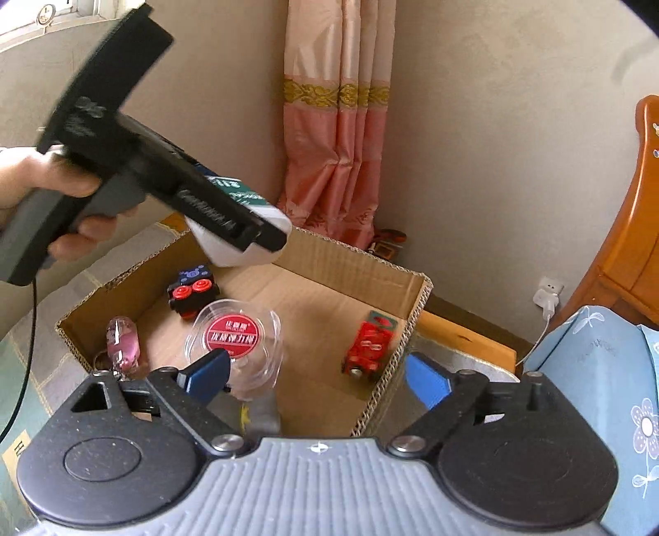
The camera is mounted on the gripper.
Prompt: Estimate the distance that separates the cardboard box located at [416, 313] and pixel [501, 156]. Measure in mm.
Response: 741 millimeters

Prompt: Measure how far pixel [428, 186] and the red toy train located at [368, 344] are from each other. Measure in mm.
Response: 785 millimeters

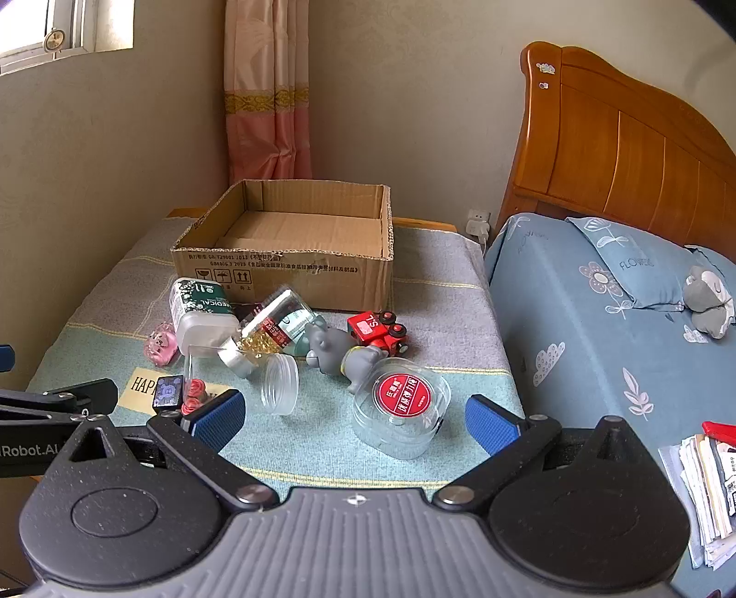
Prompt: Estimate the distance that separates the grey rhino toy located at [345, 352] and the red toy train located at [380, 331]. Measure in mm.
Response: 54 millimeters

Prompt: Measure how far pixel [615, 275] and the black fidget cube located at [177, 393] are from each other. Measure in mm.
Response: 998 millimeters

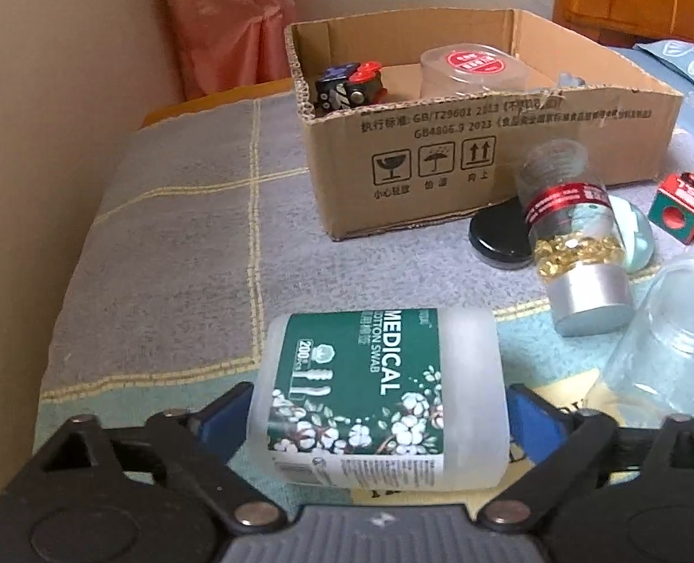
Prompt: Estimate the distance that separates the black-and-red toy located at [350, 87] and the frosted cotton swab box located at [382, 401]. Measure in mm.
Response: 241 millimeters

Prompt: Measure how far the cardboard box located at [479, 156] and the black lid located at [499, 238] are from each other. Measure in mm.
Response: 46 millimeters

